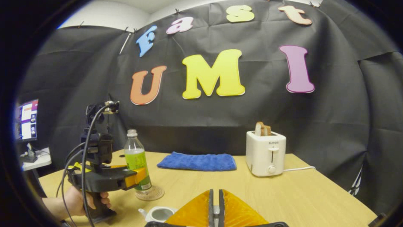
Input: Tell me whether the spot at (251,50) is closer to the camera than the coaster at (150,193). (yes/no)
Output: no
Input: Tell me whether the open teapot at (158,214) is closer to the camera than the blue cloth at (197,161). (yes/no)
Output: yes
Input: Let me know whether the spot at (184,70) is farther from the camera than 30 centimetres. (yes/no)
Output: yes
